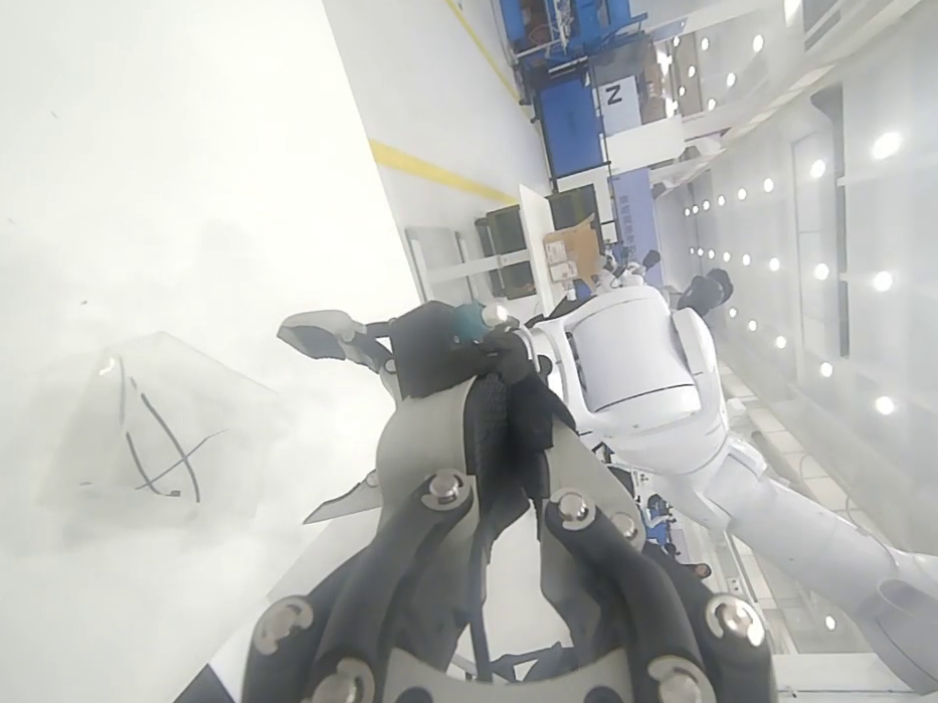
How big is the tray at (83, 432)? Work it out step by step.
Real size ≈ 12.2 cm
Opposite edges: (136, 527), (206, 355)
Apparent size = √((206 − 136)² + (527 − 355)²) = 186 px
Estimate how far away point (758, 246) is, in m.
6.216
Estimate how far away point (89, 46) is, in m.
0.285
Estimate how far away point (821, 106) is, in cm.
531.1
